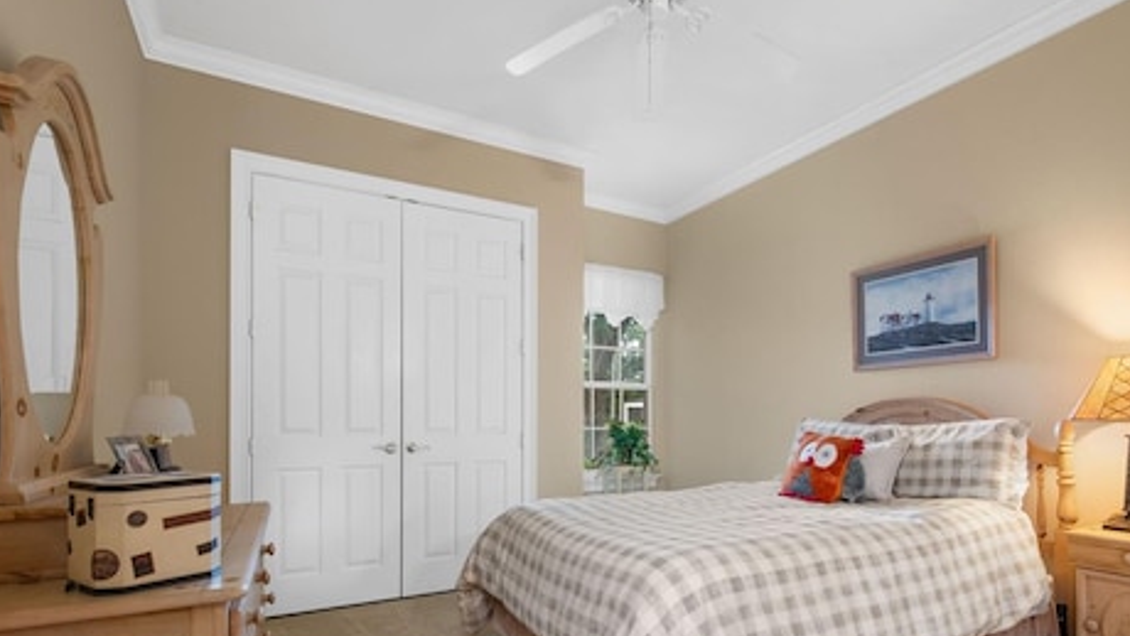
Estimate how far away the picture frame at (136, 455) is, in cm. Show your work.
Edge pixels: (112, 466), (157, 466)
Real size: about 12.3 cm
Size in pixels = 157 - 112 = 45 px
Focal length: about 630 px
Depth = focal length * real size / size in pixels = 630 * 12.3 / 45 = 172.2 cm
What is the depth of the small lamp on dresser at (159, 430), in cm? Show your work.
Edge pixels: (125, 415), (175, 466)
Real size: about 25.4 cm
Size in pixels = sqrt((175 - 125)^2 + (466 - 415)^2) = 71 px
Depth = focal length * real size / size in pixels = 630 * 25.4 / 71 = 225.4 cm
